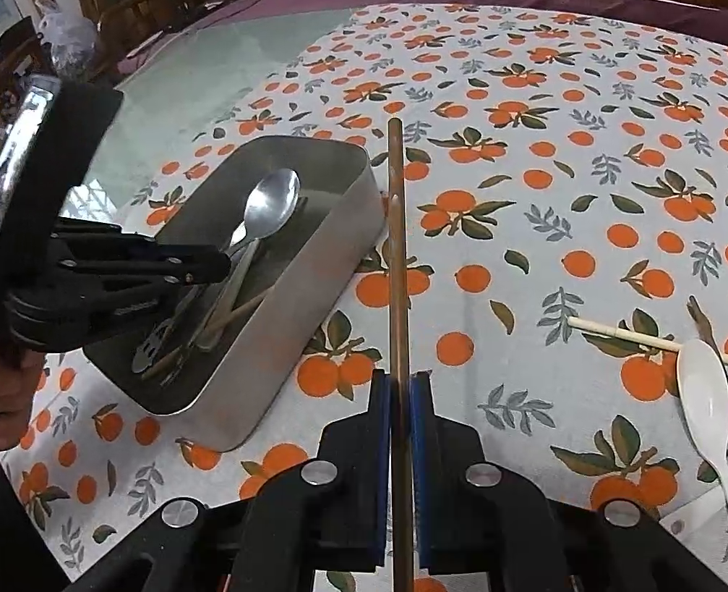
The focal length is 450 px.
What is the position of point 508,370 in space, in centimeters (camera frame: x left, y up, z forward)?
(-7.5, -4.0, 22.3)

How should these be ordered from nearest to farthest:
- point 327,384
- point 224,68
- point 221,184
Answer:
point 327,384, point 221,184, point 224,68

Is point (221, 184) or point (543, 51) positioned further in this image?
point (543, 51)

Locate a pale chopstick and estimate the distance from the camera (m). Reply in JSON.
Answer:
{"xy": [656, 342], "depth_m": 0.202}

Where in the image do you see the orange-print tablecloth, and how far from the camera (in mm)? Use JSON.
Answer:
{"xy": [583, 165], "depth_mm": 301}

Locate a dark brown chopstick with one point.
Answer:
(397, 237)

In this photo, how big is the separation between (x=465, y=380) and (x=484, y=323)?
3.6 centimetres

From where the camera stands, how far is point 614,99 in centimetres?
34.3

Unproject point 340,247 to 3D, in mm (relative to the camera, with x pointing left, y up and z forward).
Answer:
(14, 29, 267)

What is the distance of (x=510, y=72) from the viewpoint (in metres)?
0.407

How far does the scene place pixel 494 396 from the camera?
0.217 m

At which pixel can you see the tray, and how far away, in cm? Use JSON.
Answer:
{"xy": [301, 288], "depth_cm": 24.5}

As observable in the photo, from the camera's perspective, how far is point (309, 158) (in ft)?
1.048

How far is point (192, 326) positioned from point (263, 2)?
1.521 metres

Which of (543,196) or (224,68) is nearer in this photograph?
(543,196)

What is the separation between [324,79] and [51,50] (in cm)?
171.9

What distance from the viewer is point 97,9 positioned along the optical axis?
1357 millimetres

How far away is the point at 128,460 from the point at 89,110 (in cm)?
21.2

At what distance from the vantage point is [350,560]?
6.8 cm

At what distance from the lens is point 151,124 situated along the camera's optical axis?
22.48 inches

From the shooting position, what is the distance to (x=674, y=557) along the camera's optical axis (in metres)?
0.050
